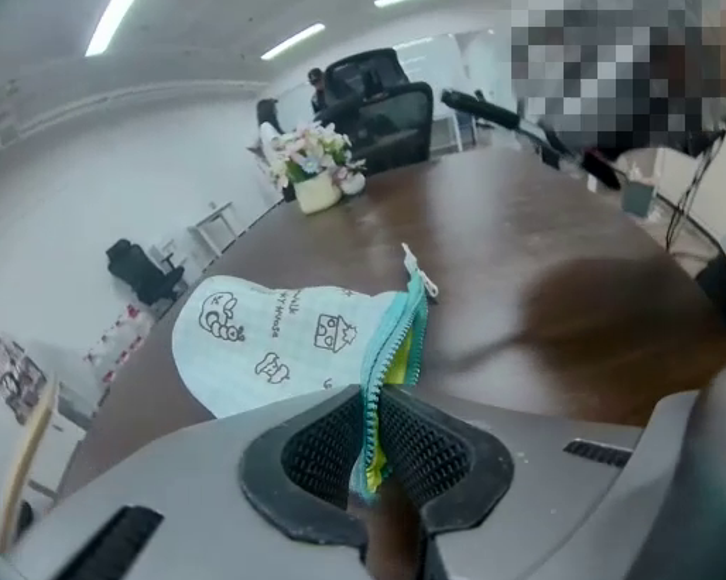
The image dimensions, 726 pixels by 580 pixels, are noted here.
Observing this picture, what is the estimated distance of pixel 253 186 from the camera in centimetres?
389.7

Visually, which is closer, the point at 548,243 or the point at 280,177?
the point at 548,243

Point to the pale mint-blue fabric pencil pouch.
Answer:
(281, 343)

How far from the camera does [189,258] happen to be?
245.9cm

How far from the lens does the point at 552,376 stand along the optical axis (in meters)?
0.099

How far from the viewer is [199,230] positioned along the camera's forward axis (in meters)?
2.229

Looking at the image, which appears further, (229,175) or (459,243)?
(229,175)

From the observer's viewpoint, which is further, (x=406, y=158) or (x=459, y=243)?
(x=406, y=158)

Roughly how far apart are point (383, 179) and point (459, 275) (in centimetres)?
43.4

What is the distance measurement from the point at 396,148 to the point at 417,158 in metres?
0.118

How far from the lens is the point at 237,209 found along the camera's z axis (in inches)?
139.36

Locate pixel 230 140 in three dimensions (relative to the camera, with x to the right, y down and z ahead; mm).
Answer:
(-2629, -2932, 3296)

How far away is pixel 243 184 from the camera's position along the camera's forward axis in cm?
366.7

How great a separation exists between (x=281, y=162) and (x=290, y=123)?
5.514m

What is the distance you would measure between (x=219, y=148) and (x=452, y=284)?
4769 mm

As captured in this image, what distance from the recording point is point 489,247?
7.82 inches

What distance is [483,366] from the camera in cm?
12.3

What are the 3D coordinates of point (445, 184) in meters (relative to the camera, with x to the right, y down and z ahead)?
(0.155, -0.199, 0.361)
